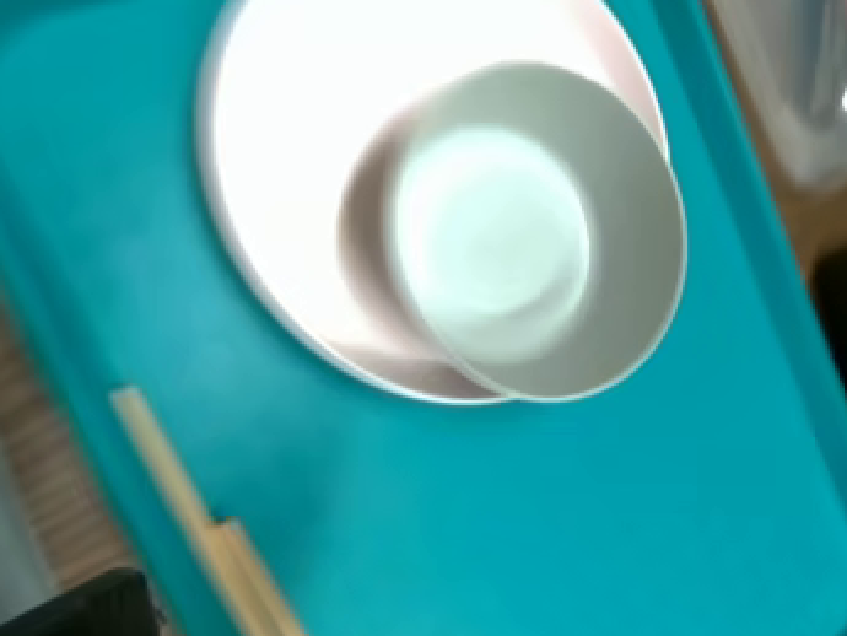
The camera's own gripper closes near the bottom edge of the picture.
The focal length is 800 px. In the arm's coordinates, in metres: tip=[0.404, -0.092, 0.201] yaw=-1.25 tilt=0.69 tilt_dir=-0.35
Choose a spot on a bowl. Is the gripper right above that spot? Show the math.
Bowl: pixel (531, 197)
Where the gripper would land: (263, 459)
Gap right in the image ~ 0.100 m
Gap up in the image ~ 0.104 m
Image right, in the arm's axes = (cos(yaw), sin(yaw)) = (cos(-1.25), sin(-1.25)) = (0.315, -0.949)
Image up, in the arm's axes = (-sin(yaw), cos(yaw)) = (0.949, 0.315)
Move = gap right * image right + gap up * image up = 0.100 * (0.315, -0.949) + 0.104 * (0.949, 0.315) = (0.130, -0.062) m
Goal = tip + move = (0.404, -0.092) + (0.130, -0.062) = (0.534, -0.154) m
Distance to move = sqrt(0.130**2 + (-0.062)**2) = 0.144 m
Lined up (within 0.02 m)? 0.144 >= 0.02, so no
